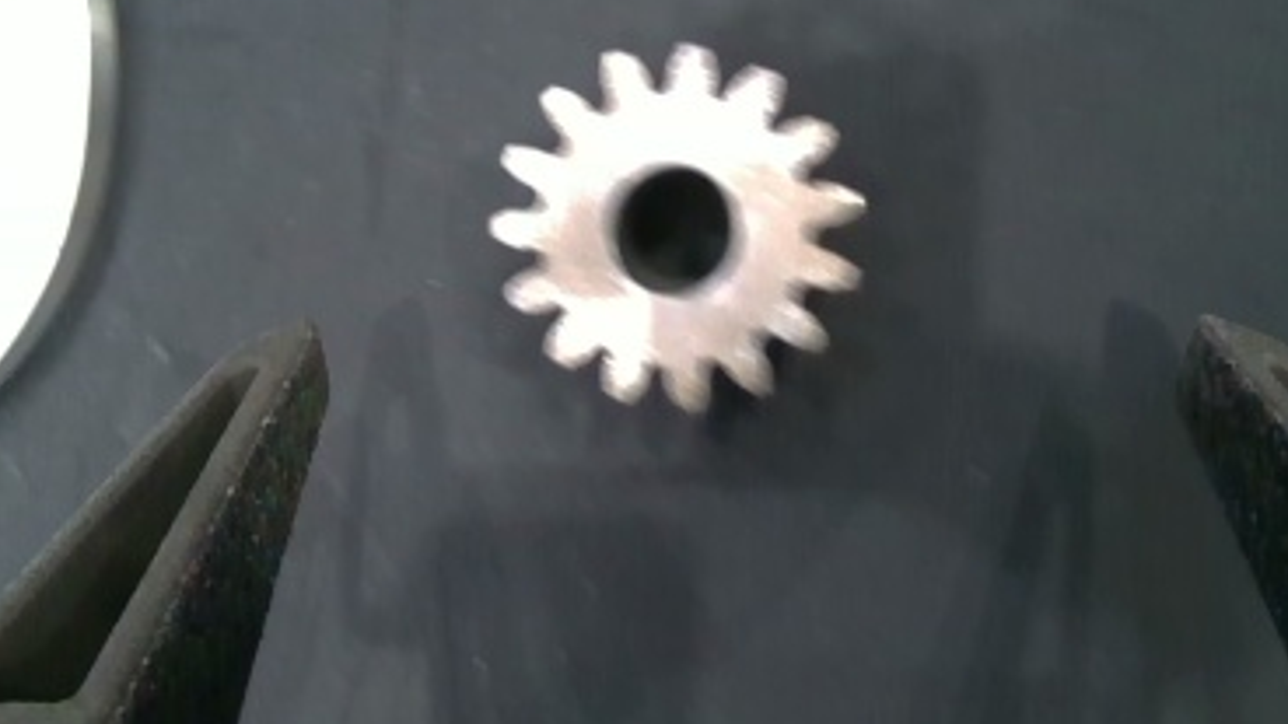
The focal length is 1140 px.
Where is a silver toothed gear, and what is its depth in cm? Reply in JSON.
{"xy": [684, 145], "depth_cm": 13.1}
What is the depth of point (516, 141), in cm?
15.6
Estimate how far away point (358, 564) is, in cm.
17.2
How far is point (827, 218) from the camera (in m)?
0.13
